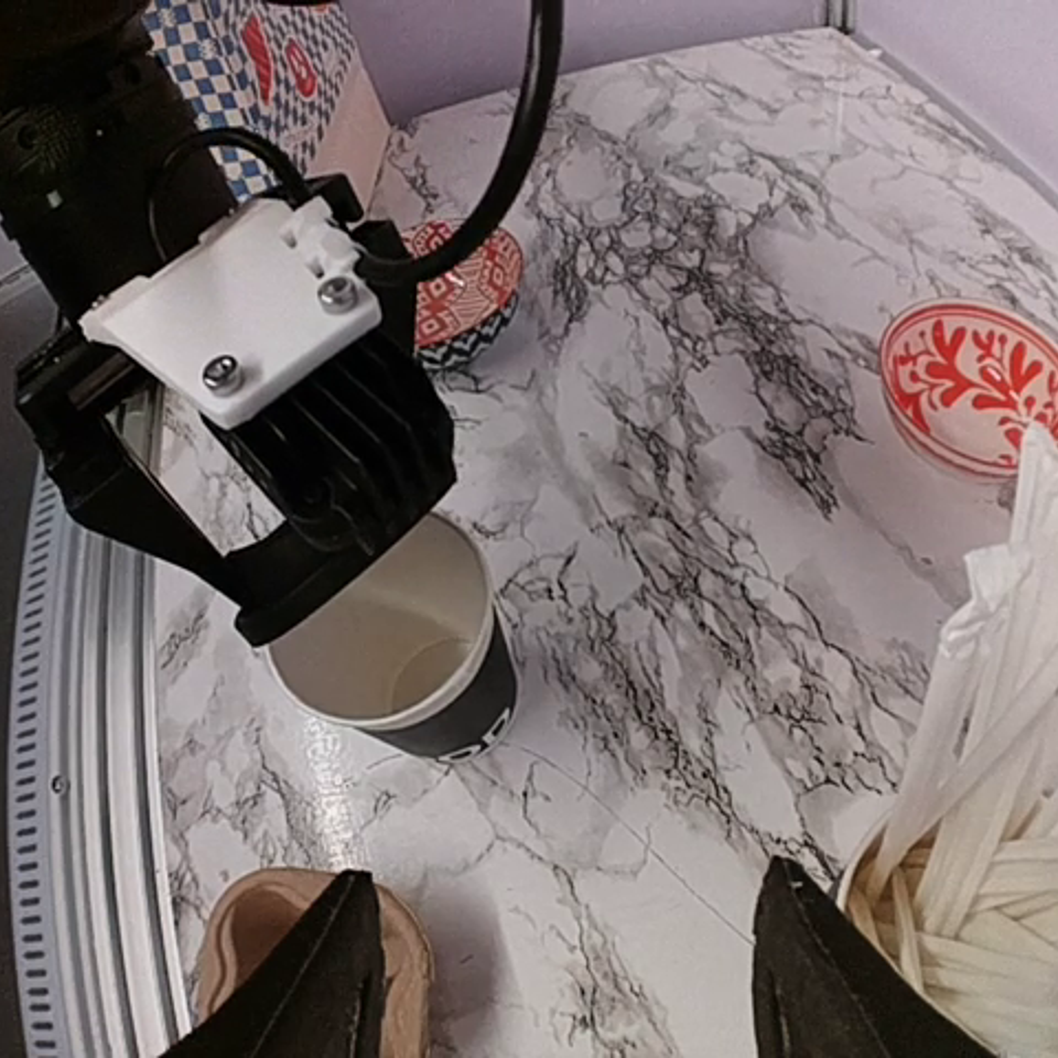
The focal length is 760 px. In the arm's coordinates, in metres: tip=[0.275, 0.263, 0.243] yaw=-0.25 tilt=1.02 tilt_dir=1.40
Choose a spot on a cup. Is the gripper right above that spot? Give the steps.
Cup: pixel (404, 662)
Spot straight below the gripper: (638, 936)
Gap right in the image ≈ -0.101 m
Gap up in the image ≈ 0.123 m
Image right, in the arm's axes = (cos(yaw), sin(yaw)) = (cos(-0.25), sin(-0.25)) = (0.969, -0.247)
Image up, in the arm's axes = (-sin(yaw), cos(yaw)) = (0.247, 0.969)
Move = gap right × image right + gap up × image up = -0.101 × (0.969, -0.247) + 0.123 × (0.247, 0.969) = (-0.067, 0.144) m
Goal = tip + move = (0.275, 0.263) + (-0.067, 0.144) = (0.208, 0.407) m
Distance to move = √((-0.067)² + 0.144²) = 0.159 m
Lined up (within 0.02 m)? 0.159 ≥ 0.02, so no
